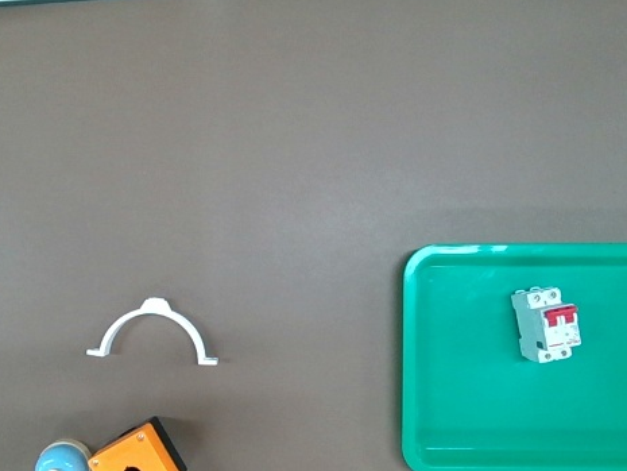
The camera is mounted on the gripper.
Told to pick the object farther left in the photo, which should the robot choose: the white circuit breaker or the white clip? the white clip
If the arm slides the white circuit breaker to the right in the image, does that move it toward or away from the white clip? away from
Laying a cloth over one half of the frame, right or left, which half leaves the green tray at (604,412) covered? right
